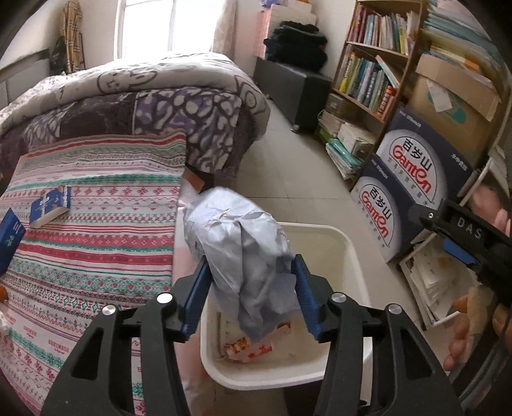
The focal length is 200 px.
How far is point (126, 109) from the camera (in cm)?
37.3
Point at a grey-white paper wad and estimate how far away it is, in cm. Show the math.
Pixel: (246, 247)
Edge pixels: (213, 276), (286, 238)
Size in pixels = √((286 - 213)² + (276 - 238)²) = 82 px
Actual size ≈ 4.8 cm
Depth = focal length · actual size / size in pixels = 200 · 4.8 / 82 = 11.7 cm
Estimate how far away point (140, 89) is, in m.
0.399
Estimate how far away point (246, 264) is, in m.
0.108
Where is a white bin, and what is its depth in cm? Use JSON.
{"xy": [297, 360], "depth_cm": 33.4}
